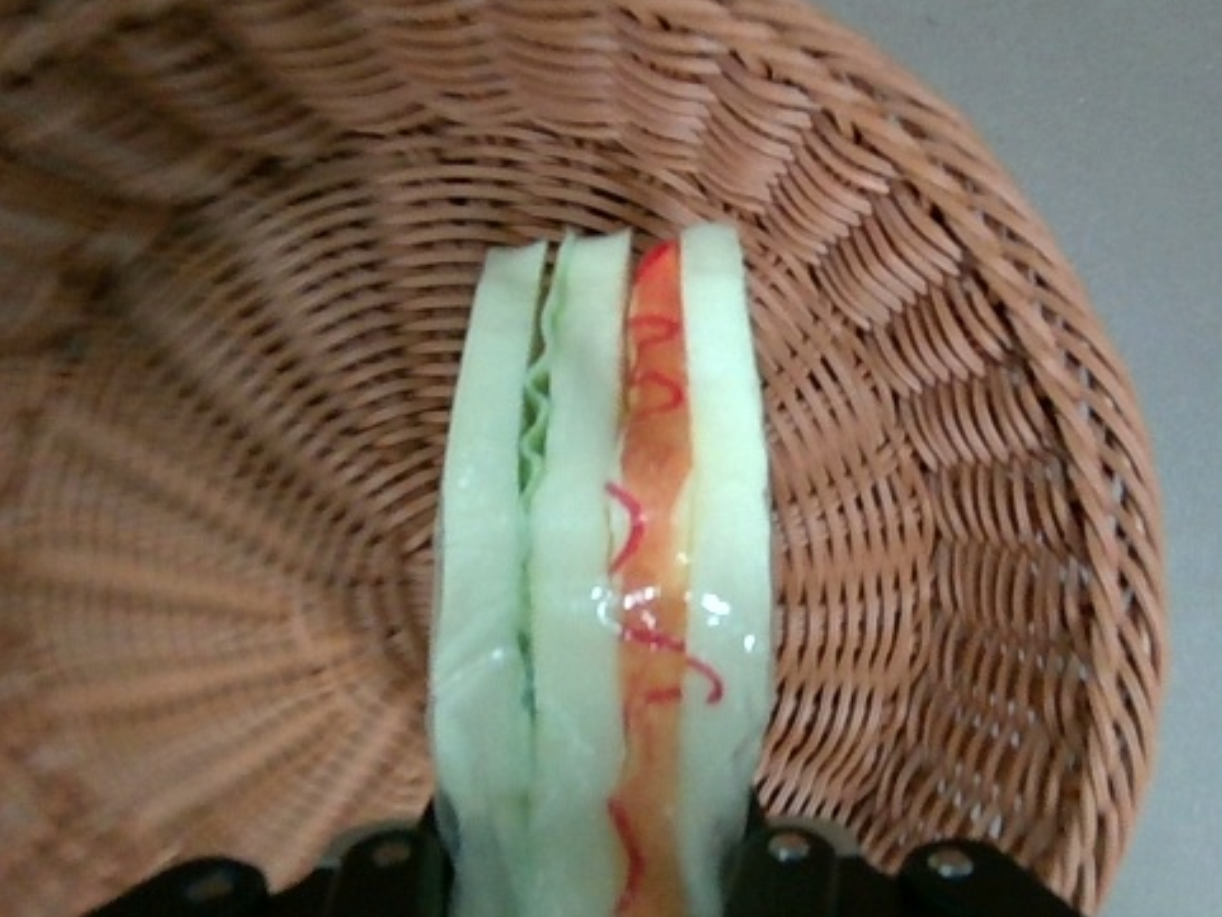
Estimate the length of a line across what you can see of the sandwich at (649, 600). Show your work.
True size: about 4.4 cm
Edge pixels: (435, 600), (773, 600)
Apparent size = 773 - 435 = 338 px
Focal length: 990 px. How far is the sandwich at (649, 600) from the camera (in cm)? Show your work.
Distance = focal length * true size / apparent size = 990 * 4.4 / 338 = 12.9 cm
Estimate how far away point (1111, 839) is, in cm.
20.5
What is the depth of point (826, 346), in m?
0.225
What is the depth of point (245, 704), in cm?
23.1
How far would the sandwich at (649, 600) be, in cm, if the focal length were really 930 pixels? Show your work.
Distance = focal length * true size / apparent size = 930 * 4.4 / 338 = 12.1 cm
